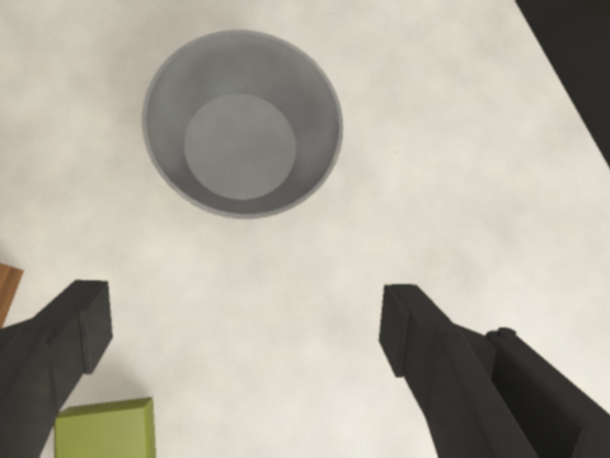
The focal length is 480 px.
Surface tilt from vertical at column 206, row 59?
23 deg
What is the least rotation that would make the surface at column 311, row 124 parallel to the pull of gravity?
31 deg
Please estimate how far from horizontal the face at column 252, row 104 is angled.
0 deg
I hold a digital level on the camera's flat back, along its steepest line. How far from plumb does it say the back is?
74 deg
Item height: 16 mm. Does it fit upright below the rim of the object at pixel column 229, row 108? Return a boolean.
true
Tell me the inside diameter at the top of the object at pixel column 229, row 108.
86 mm
